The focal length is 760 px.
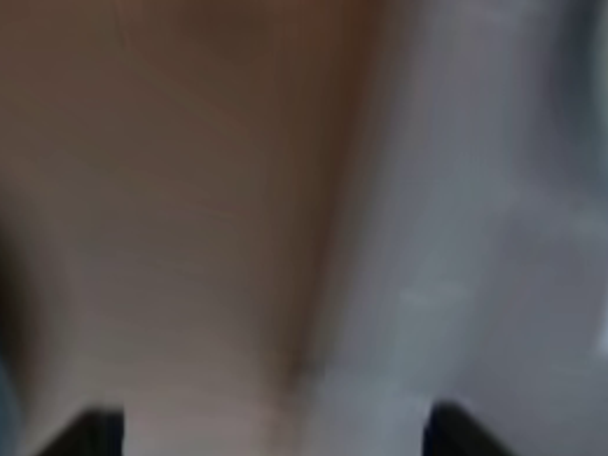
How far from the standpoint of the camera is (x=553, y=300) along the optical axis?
0.369 metres

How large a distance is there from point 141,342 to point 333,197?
0.343 feet

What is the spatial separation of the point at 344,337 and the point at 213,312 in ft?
0.199

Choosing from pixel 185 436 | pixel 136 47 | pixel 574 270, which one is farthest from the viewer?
pixel 574 270

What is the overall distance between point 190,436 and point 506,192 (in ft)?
0.590

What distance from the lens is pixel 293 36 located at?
0.324m

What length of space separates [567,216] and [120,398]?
0.220 metres

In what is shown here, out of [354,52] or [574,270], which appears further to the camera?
[574,270]

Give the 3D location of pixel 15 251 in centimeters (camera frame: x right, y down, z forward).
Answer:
(-12.1, 1.0, 31.0)

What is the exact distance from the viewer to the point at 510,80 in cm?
34.9

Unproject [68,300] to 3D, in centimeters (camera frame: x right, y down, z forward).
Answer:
(-10.0, 3.0, 31.8)

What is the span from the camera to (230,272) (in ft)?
1.089

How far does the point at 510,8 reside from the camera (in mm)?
344

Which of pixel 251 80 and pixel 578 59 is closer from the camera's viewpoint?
pixel 251 80

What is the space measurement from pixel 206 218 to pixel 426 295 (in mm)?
107

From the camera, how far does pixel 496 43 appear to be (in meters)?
0.345

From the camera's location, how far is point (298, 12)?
32.3 cm

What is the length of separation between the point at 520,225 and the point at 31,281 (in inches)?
8.66

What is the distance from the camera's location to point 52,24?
301 millimetres

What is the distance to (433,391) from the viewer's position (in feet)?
1.186

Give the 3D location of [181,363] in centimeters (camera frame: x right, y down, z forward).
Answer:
(-5.4, 5.9, 33.3)

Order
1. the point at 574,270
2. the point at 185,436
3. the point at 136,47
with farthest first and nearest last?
the point at 574,270 → the point at 185,436 → the point at 136,47

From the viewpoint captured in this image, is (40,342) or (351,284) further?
(351,284)
